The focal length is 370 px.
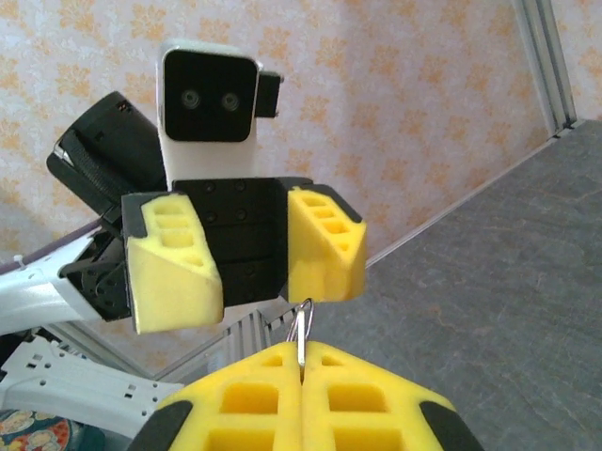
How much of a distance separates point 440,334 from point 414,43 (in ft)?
1.551

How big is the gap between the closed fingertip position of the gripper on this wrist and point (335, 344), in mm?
525

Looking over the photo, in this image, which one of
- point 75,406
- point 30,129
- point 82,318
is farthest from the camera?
point 30,129

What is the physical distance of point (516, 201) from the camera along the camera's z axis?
603 millimetres

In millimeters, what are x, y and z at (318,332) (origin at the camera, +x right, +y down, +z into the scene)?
(23, 189, 632)

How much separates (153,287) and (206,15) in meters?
0.550

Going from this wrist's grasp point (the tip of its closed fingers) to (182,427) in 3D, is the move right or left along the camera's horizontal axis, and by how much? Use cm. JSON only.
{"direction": "left", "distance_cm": 2.0}

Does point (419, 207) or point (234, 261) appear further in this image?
point (419, 207)

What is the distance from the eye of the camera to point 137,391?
0.424 meters

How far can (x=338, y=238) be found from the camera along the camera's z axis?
0.147 metres

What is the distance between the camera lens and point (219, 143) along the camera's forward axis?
18.3 cm

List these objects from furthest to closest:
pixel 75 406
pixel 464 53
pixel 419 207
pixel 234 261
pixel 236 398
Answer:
1. pixel 419 207
2. pixel 464 53
3. pixel 75 406
4. pixel 234 261
5. pixel 236 398

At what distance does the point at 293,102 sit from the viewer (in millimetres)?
623

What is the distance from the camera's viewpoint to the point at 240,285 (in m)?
0.195

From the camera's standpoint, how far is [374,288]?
636 millimetres

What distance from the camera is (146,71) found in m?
0.563

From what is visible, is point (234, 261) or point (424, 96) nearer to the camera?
point (234, 261)

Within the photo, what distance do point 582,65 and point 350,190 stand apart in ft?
1.469

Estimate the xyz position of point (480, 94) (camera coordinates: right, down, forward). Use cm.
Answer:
(32.7, -23.9, 68.1)

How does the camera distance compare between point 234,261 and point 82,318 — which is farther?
point 82,318

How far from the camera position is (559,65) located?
65.6 centimetres

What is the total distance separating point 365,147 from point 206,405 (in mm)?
654

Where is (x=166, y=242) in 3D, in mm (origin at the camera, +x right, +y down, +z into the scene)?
(-48, 7, 128)

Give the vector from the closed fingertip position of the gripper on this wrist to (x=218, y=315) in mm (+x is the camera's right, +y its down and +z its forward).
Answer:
(-27, -6, 22)

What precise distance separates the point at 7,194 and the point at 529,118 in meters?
0.954

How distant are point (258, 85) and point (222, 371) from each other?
0.141 metres

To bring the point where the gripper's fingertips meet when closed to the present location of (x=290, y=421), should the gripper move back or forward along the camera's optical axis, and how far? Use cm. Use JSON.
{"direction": "back", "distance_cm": 3.4}
